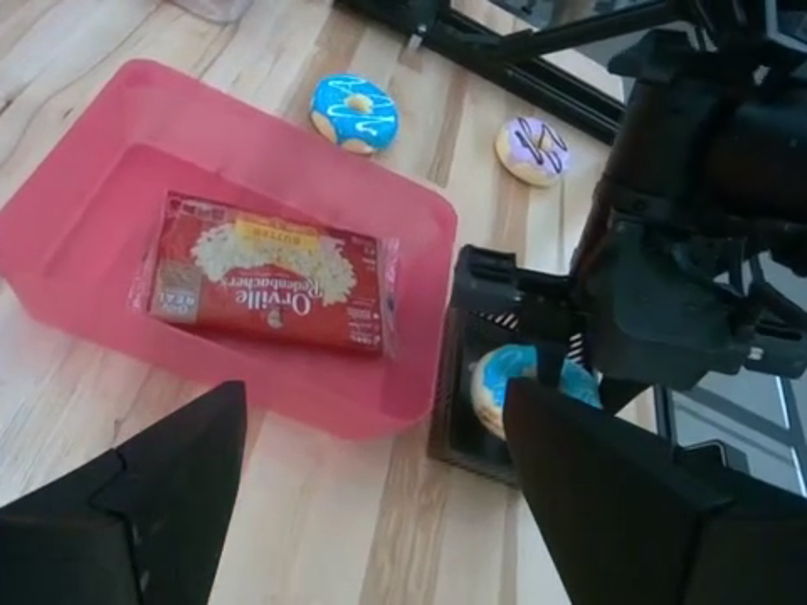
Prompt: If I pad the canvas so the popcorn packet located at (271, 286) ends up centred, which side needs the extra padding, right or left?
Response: left

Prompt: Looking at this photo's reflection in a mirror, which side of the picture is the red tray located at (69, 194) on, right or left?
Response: right

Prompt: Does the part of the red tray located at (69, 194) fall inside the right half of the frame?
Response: no

